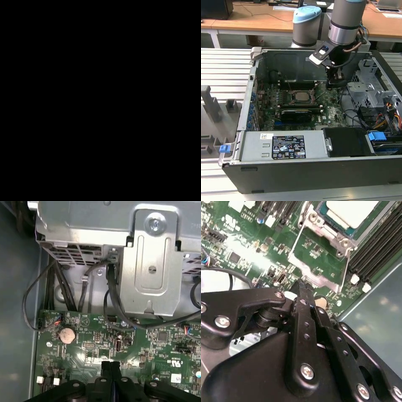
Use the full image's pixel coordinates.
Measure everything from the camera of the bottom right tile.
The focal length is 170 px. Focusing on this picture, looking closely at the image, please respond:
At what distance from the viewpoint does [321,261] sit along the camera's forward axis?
0.661 feet

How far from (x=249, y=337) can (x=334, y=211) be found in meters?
0.15

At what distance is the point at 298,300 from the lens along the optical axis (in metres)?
0.12

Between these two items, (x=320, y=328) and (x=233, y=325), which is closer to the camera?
(x=233, y=325)

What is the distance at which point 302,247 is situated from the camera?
0.19m

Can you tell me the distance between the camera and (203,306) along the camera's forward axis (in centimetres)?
6.8

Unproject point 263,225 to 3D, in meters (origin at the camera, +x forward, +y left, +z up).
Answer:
(0.176, 0.040, 0.082)

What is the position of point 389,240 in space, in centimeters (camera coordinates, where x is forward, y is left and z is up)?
(19.3, -10.0, 6.9)

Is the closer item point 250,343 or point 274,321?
point 274,321

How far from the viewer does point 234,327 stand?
6.8 centimetres

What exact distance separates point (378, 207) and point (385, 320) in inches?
4.61

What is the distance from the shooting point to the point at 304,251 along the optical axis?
0.19 m

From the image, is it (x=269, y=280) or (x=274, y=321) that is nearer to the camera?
(x=274, y=321)

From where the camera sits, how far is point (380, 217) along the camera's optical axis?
0.590 feet

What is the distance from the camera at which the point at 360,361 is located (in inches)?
4.10

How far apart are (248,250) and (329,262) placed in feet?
0.32

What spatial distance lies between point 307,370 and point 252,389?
0.02 metres
